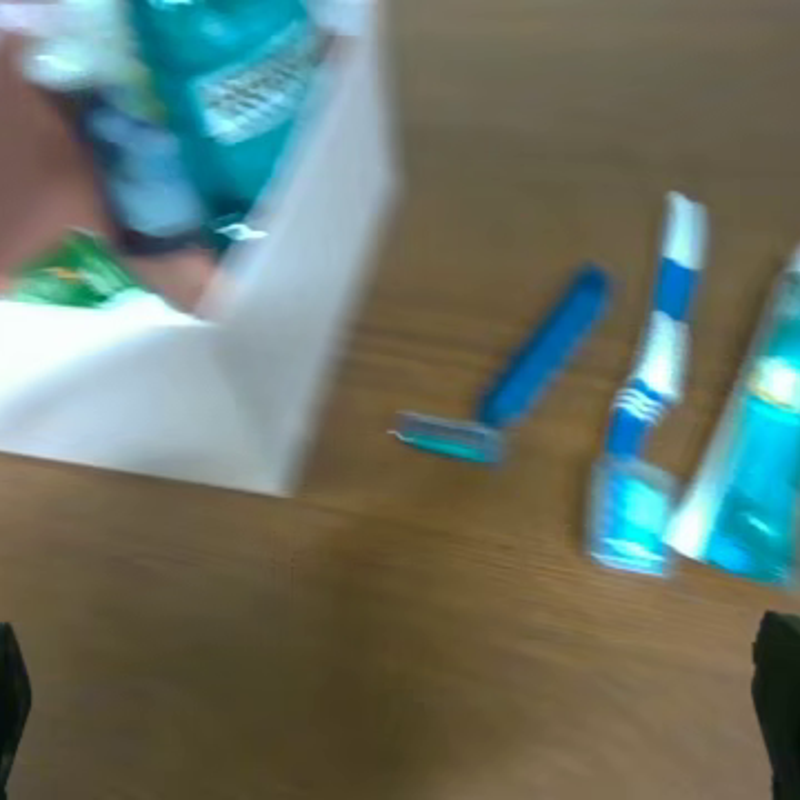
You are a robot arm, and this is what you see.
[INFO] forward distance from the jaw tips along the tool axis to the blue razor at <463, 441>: 16.2 centimetres
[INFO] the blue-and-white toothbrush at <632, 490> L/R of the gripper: Right
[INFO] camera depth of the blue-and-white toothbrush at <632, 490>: 23.6 centimetres
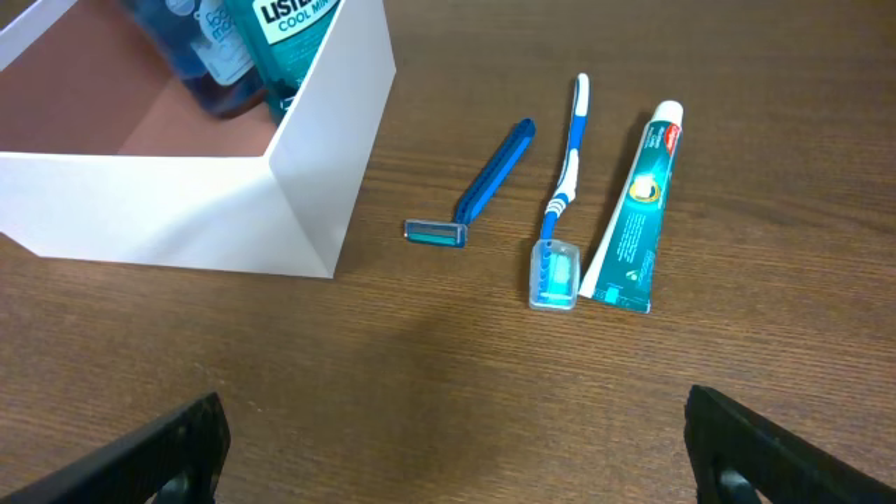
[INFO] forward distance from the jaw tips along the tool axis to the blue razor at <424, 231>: 17.1 centimetres
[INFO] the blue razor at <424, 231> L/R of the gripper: Left
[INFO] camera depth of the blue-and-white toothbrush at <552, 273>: 23.1 centimetres
